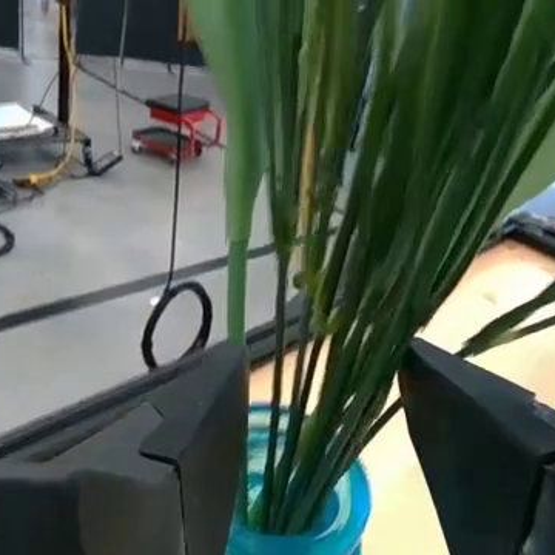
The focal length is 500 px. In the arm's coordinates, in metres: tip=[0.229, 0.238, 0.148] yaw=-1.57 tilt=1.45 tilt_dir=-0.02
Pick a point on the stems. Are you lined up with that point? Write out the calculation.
Stems: pixel (369, 232)
Spot straight below the gripper: (326, 370)
Error right in the image ~ -0.001 m
Error up in the image ~ -0.003 m
Image right, in the arm's axes = (cos(yaw), sin(yaw)) = (cos(-1.57), sin(-1.57)) = (0.001, -1.000)
Image up, in the arm's axes = (-sin(yaw), cos(yaw)) = (1.000, 0.001)
Move = error right * image right + error up * image up = -0.001 * (0.001, -1.000) + (-0.003) * (1.000, 0.001) = (-0.003, 0.001) m
New position = tip + move = (0.229, 0.238) + (-0.003, 0.001) = (0.226, 0.239) m
Distance to move = sqrt((-0.003)**2 + 0.001**2) = 0.003 m
Lined up (within 0.02 m)? 0.003 < 0.02, so yes
